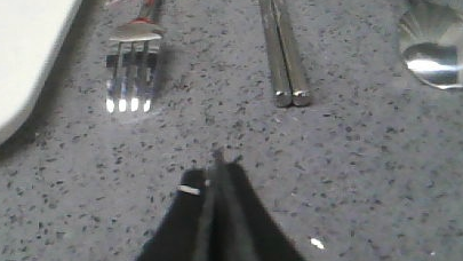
(1) To widen the gap between the spoon seen at <426, 23> and the fork seen at <143, 31> by nudging only the fork seen at <143, 31>, which side of the fork seen at <143, 31> do you touch, left or right, in the camera's view?
Solution: right
(2) Coming at the spoon seen at <426, 23> from the side opposite the fork seen at <143, 31>: is that the right or left in the camera image?
Solution: right
